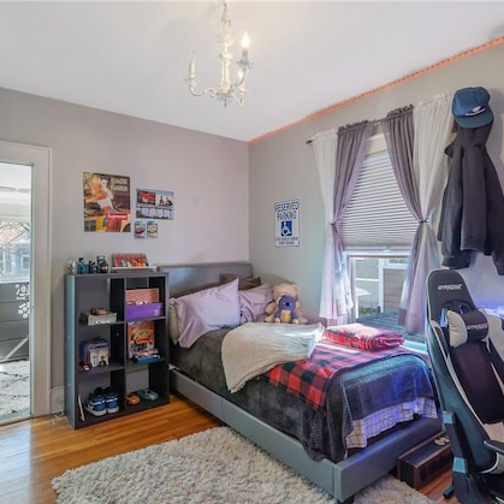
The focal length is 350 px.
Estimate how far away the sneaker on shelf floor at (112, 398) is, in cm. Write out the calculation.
Opposite edges: (109, 387), (114, 413)
True size ≈ 21.6 cm
Apparent size = √((114 - 109)² + (413 - 387)²) = 26 px
Depth = focal length · true size / apparent size = 350 · 21.6 / 26 = 290.8 cm
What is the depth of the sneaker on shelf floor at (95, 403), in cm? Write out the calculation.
Opposite edges: (98, 387), (98, 417)
True size ≈ 23.5 cm
Apparent size = 417 - 387 = 30 px
Depth = focal length · true size / apparent size = 350 · 23.5 / 30 = 274.2 cm
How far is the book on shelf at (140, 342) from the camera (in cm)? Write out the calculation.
Opposite edges: (142, 320), (142, 358)
True size ≈ 33.4 cm
Apparent size = 358 - 320 = 38 px
Depth = focal length · true size / apparent size = 350 · 33.4 / 38 = 307.6 cm
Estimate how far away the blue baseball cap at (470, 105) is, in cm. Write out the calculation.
Opposite edges: (451, 111), (492, 111)
True size ≈ 24.3 cm
Apparent size = 492 - 451 = 41 px
Depth = focal length · true size / apparent size = 350 · 24.3 / 41 = 207.4 cm
